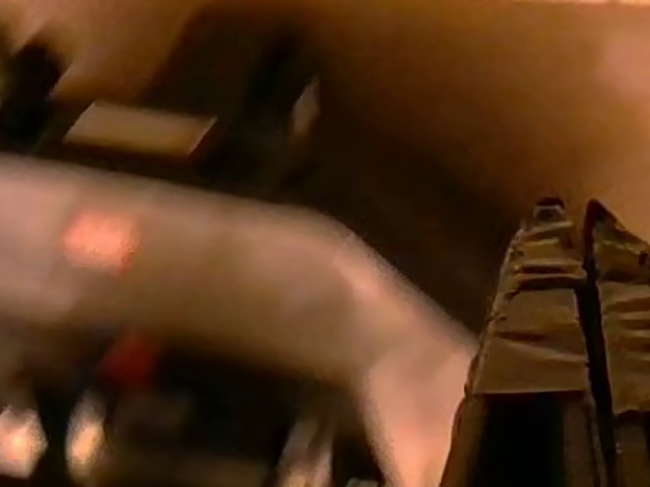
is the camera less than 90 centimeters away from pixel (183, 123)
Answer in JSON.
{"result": true}
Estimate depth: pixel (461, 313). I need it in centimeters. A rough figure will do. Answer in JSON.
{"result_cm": 46}
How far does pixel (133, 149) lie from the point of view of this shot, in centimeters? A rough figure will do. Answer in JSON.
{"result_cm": 51}
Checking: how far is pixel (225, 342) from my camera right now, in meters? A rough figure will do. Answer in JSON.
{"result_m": 0.50}
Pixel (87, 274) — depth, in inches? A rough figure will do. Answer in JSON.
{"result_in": 20}
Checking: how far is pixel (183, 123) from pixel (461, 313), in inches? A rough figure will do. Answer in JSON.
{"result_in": 8}
